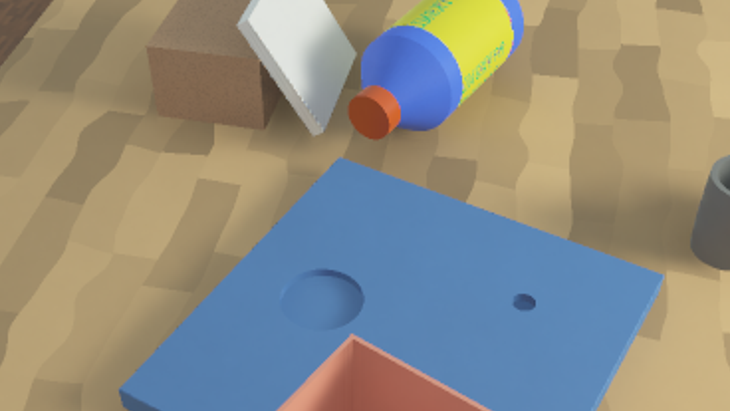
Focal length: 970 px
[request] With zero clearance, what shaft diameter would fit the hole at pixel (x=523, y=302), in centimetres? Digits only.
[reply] 1.2
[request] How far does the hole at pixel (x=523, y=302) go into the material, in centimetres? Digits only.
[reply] 0.5
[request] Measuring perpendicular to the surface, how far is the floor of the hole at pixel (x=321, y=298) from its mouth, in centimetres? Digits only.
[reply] 0.5
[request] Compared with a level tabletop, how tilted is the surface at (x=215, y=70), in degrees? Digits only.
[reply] 90
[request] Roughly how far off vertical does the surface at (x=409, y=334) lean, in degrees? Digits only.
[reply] 90
